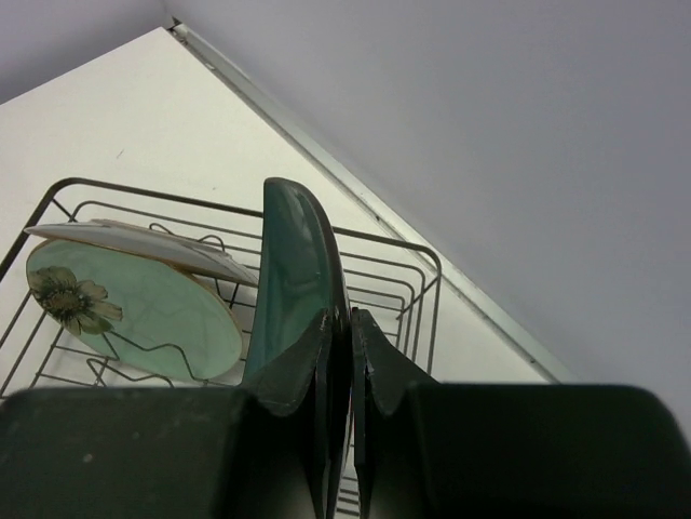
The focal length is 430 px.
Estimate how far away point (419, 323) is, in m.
0.50
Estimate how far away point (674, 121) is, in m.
0.24
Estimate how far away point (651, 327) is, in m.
0.34
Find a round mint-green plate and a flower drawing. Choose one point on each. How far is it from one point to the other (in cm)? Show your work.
Round mint-green plate: at (143, 313), depth: about 38.3 cm
Flower drawing: at (72, 302), depth: about 39.5 cm
Gap across the image: about 7.3 cm
Depth gap = 39.5 - 38.3 = 1.2 cm
Distance = sqrt(gap across the image^2 + depth gap^2) = sqrt(7.3^2 + 1.2^2) = 7.4 cm
